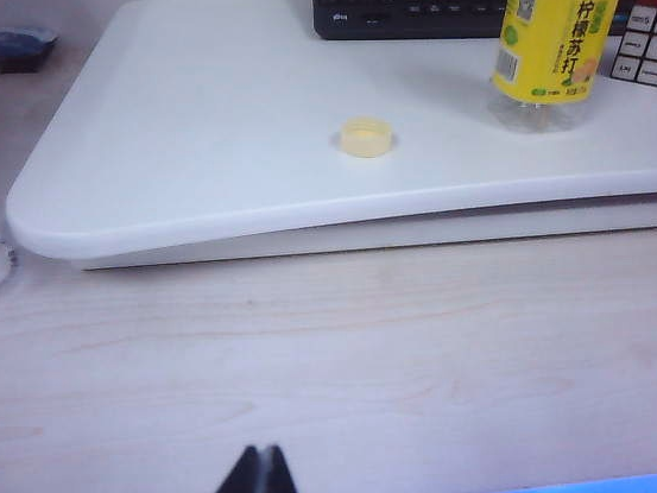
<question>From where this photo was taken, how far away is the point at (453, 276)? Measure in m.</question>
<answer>The camera is separated from the point at (453, 276) by 0.345 meters.</answer>
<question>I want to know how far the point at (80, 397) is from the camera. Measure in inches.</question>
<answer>The depth of the point at (80, 397) is 10.7 inches.</answer>
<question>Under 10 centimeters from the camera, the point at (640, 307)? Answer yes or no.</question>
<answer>No</answer>
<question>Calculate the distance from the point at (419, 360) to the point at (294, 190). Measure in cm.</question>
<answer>Straight-line distance, the point at (419, 360) to the point at (294, 190): 12.1 centimeters.</answer>
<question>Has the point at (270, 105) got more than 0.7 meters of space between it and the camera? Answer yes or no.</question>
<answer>No</answer>
